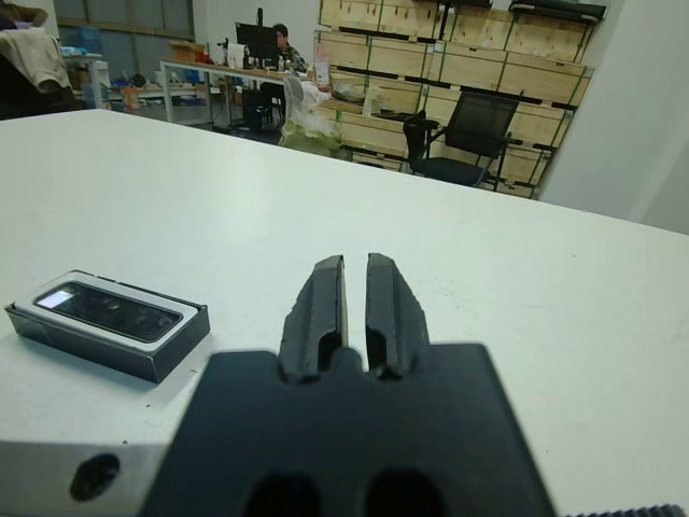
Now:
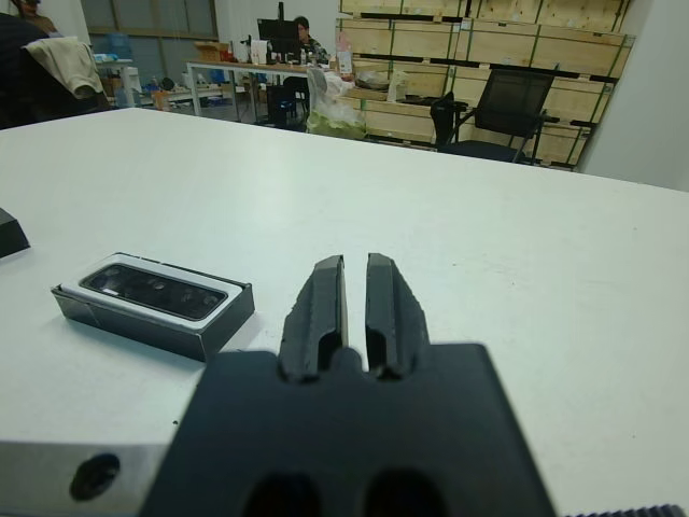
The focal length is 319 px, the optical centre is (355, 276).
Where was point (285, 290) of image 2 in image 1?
[243, 310]
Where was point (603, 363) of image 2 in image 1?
[528, 383]
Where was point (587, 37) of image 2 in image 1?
[550, 66]
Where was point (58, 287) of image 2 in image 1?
[12, 305]
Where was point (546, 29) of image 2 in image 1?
[513, 56]
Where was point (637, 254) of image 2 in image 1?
[572, 280]
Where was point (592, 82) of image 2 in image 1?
[554, 109]
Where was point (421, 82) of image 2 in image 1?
[395, 98]
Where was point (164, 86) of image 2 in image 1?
[134, 82]
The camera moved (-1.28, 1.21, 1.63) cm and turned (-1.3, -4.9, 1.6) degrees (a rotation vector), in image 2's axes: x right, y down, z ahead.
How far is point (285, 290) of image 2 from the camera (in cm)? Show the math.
Same point in image 1: (243, 310)
Lens distortion: small
Without the rotation = (243, 310) rotated by (1.3, 4.9, -1.6) degrees = (274, 305)
Disparity in y = 305 − 290 = 15 px
Pixels from centre = 305 − 276 = 29 px
Depth = (focal length × move down − pixels from centre × move ahead) ÷ disparity = (319 × 1.21 − 29 × 1.63) ÷ 15 = (385.99 − 47.27) ÷ 15 = 338.72 ÷ 15 = 22.6 cm
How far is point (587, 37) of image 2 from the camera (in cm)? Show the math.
Same point in image 1: (550, 66)
Lens distortion: small
Without the rotation = (550, 66) rotated by (1.3, 4.9, -1.6) degrees = (587, 36)
Disparity in y = 36 − 37 = -1 px, too small to triangulate
Depth by eye ≈ 199.6 cm
